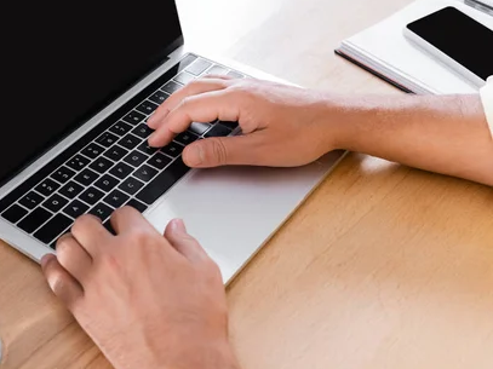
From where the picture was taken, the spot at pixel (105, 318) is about 796mm away.
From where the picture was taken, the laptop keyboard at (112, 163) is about 917mm away.
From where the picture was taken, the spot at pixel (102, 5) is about 961mm away.
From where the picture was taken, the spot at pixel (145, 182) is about 903mm away.
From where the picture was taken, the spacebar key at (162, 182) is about 904mm away.
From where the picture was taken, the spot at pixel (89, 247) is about 830mm away.
